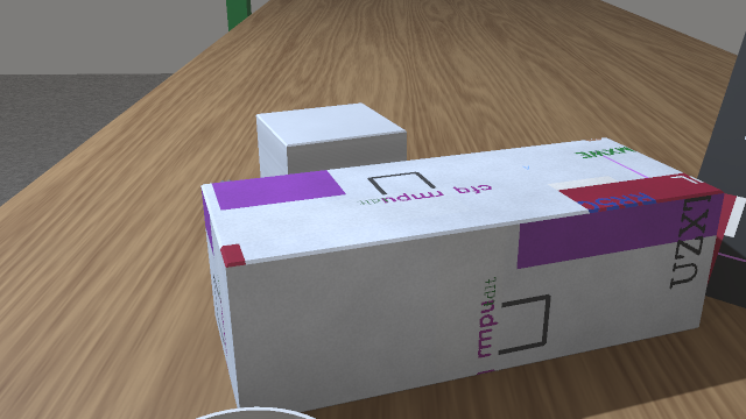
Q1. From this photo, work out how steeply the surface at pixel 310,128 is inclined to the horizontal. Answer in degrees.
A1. 0°

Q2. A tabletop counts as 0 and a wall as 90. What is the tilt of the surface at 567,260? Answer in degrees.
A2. 90°

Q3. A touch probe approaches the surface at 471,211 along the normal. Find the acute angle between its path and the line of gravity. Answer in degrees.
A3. 0°

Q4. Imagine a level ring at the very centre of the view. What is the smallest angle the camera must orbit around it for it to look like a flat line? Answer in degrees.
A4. 23°

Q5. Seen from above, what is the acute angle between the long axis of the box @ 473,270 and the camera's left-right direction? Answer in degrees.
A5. 18°

